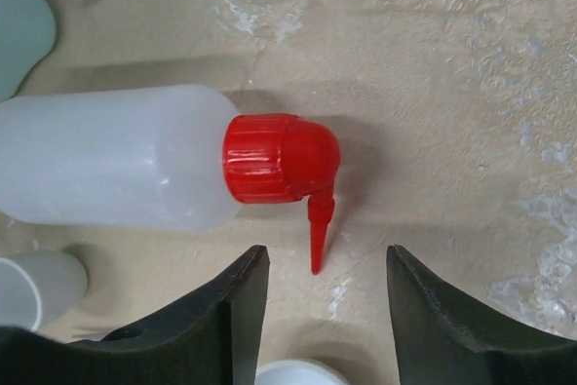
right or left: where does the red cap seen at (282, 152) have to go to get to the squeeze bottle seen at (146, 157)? Left.
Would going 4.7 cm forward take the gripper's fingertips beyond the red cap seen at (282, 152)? Yes.
